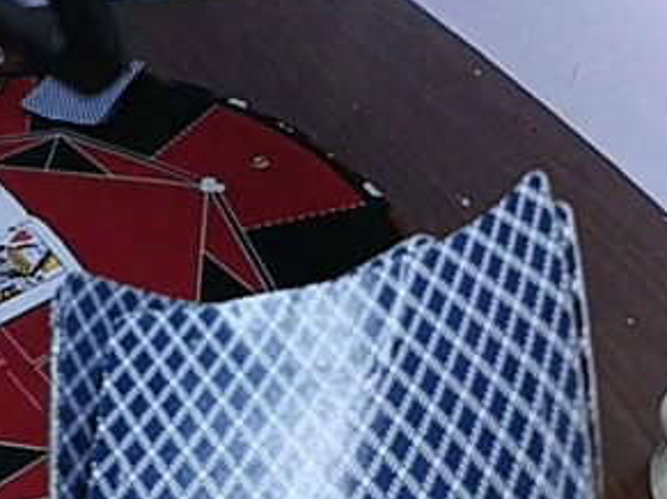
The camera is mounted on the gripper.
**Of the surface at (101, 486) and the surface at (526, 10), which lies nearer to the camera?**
surface at (101, 486)

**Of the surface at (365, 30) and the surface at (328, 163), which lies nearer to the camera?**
surface at (328, 163)

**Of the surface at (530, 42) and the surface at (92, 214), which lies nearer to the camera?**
surface at (92, 214)

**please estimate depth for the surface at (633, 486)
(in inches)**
14.6

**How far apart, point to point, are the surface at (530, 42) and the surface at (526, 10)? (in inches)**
1.2

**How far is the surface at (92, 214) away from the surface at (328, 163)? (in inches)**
6.5

